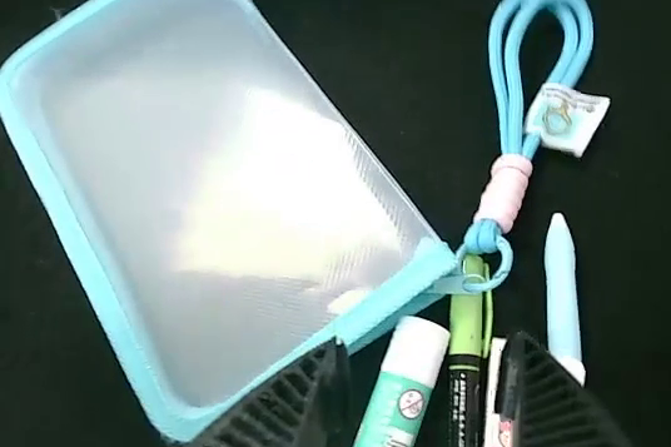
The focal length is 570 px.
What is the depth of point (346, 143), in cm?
25.4
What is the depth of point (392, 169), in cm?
24.9
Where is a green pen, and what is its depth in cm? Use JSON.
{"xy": [466, 306], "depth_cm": 21.5}
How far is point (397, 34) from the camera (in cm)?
27.1
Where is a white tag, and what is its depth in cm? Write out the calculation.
Position in the image: (566, 115)
Edges: (531, 107), (595, 128)
Span in pixels = √((595 − 531)² + (128 − 107)²) = 67 px
True span ≈ 2.7 cm
Depth = focal length × true span ÷ span in pixels = 570 × 2.7 ÷ 67 = 23.0 cm
